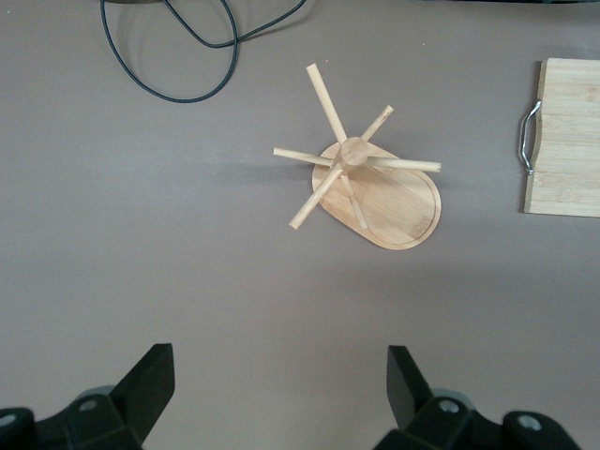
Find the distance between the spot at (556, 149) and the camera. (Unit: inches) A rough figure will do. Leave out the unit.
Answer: 22
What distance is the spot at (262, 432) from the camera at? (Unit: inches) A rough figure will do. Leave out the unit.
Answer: 25
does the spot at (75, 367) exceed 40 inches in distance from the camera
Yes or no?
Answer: no
